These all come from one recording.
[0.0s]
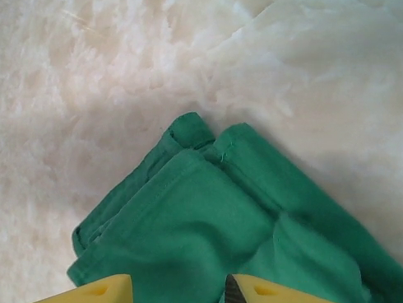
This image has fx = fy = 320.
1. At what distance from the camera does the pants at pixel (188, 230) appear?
262 mm
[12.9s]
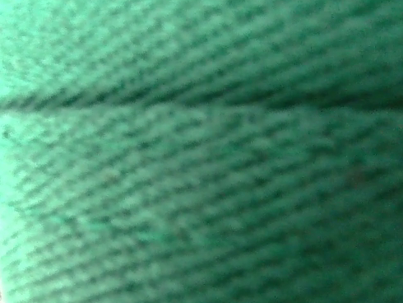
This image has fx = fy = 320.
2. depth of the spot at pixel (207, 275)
40 mm
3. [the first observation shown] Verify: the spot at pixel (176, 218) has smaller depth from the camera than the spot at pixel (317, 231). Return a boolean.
false
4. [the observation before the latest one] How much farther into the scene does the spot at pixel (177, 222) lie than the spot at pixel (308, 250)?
62 mm
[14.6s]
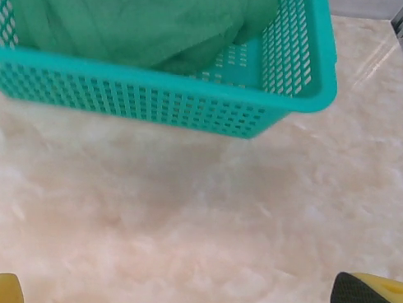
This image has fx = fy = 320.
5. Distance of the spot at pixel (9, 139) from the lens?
314 mm
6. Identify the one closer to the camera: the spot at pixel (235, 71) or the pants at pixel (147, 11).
the pants at pixel (147, 11)
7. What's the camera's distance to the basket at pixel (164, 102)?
299 mm
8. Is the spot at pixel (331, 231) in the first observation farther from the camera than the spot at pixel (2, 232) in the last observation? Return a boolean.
false
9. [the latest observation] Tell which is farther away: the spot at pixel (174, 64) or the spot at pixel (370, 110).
the spot at pixel (370, 110)
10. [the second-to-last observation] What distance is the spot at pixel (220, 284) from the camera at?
40 mm
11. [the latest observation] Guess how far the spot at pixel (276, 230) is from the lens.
315 mm
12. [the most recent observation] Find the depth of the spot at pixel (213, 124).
330 mm
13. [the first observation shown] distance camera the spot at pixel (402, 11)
214 mm
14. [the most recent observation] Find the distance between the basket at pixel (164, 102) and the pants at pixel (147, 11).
81 mm
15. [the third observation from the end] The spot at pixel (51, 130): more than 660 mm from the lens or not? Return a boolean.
false
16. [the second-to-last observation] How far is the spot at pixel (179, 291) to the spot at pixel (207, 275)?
4 mm
